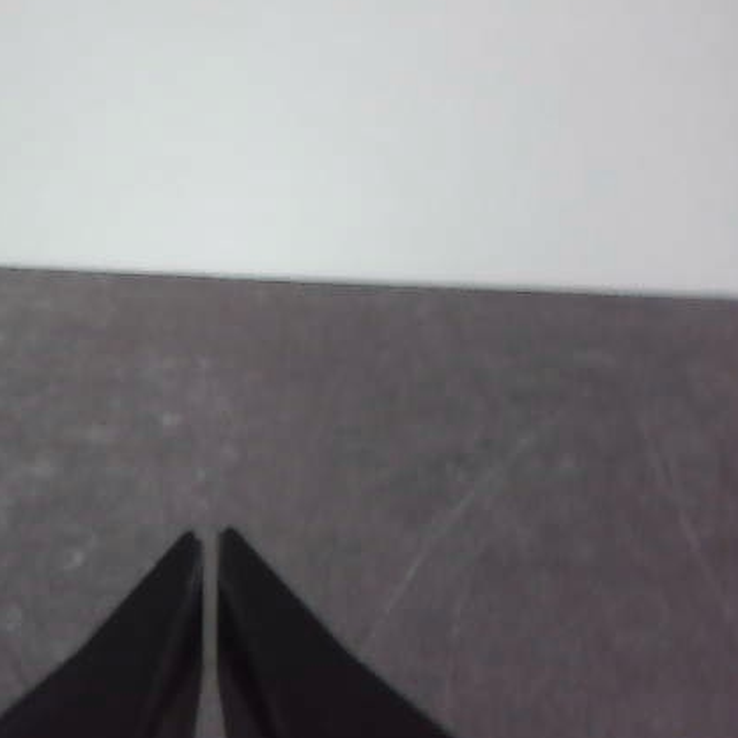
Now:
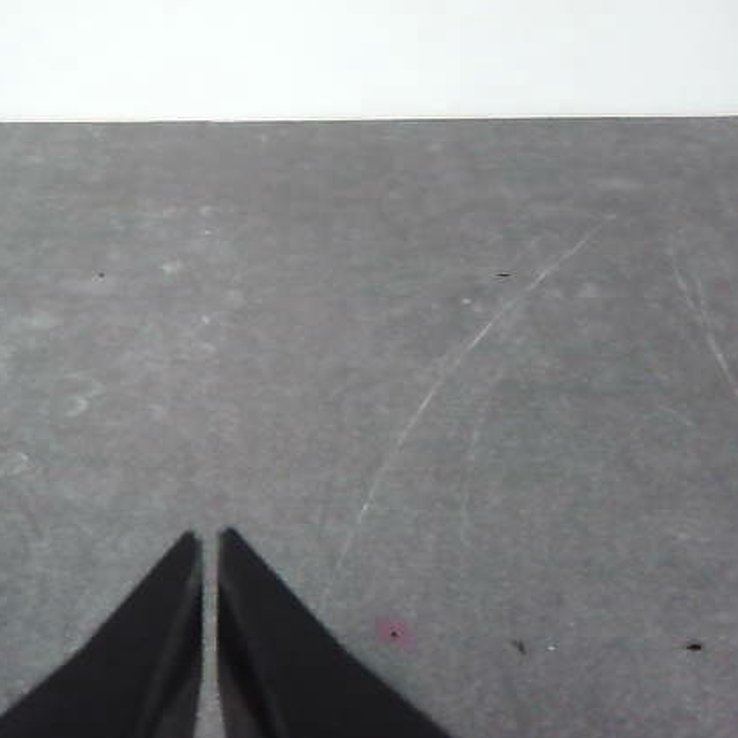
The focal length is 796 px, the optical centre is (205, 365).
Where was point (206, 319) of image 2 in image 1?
[201, 475]
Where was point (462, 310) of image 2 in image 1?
[446, 478]
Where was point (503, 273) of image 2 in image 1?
[485, 442]
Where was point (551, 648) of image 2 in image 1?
out of view
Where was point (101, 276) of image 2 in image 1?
[103, 426]
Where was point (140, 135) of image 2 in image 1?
[145, 286]
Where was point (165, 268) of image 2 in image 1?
[164, 419]
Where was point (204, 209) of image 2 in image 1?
[203, 362]
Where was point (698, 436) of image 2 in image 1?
[672, 619]
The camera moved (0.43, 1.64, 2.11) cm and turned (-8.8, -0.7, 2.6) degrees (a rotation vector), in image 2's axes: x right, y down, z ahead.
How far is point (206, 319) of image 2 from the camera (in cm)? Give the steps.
Match in image 1: (201, 475)
Lens distortion: small
Without the rotation = (201, 475) rotated by (8.8, 0.7, -2.6) degrees = (213, 352)
Disparity in y = 352 − 319 = 33 px
Pixels from centre = 352 − 365 = -13 px
Depth = (focal length × move down − pixels from centre × move ahead) ÷ disparity = (796 × 1.64 − (-13) × 2.11) ÷ 33 = (1305.44 − (-27.43)) ÷ 33 = 1332.87 ÷ 33 = 40.4 cm
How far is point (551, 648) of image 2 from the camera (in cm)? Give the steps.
Match in image 1: out of view, so can't triangulate
Depth by eye ≈ 24.4 cm
